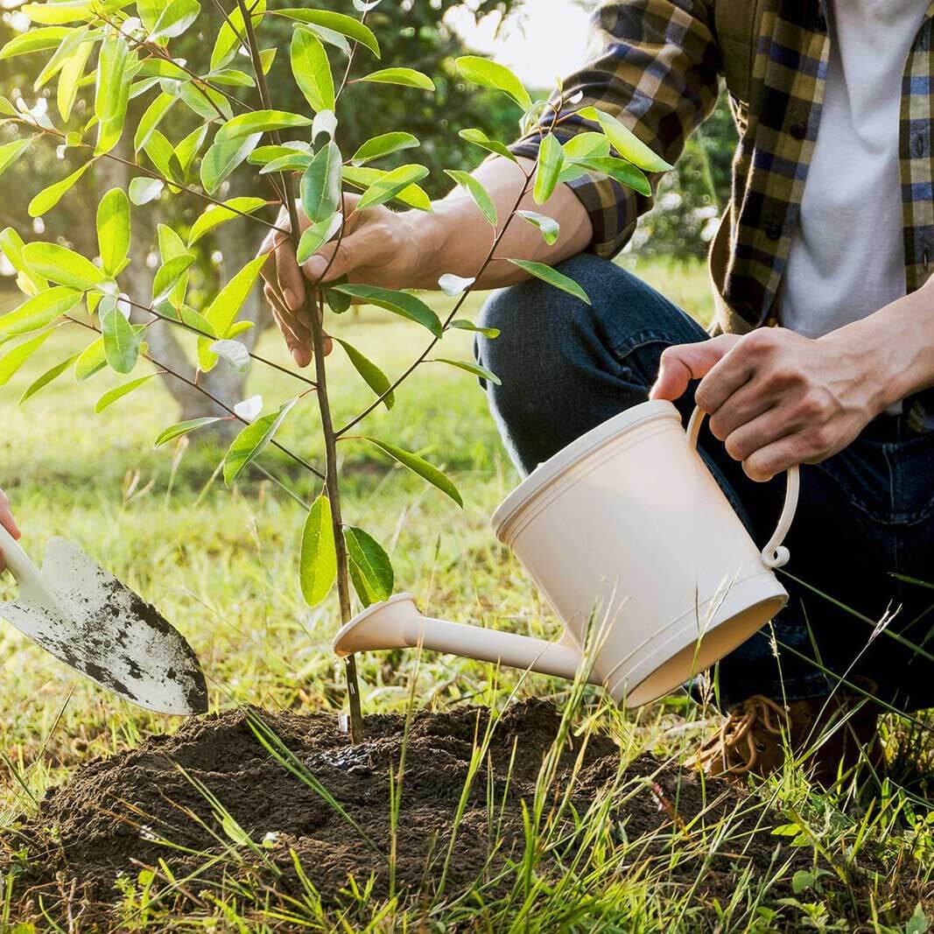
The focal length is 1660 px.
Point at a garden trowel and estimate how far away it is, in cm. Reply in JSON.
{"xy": [86, 614], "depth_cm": 130.4}
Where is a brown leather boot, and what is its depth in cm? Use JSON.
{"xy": [798, 735], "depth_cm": 137.3}
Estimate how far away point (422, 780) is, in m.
1.193
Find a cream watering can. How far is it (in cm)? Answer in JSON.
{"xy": [618, 563], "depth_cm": 115.6}
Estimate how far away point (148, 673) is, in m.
1.300
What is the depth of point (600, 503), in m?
1.154
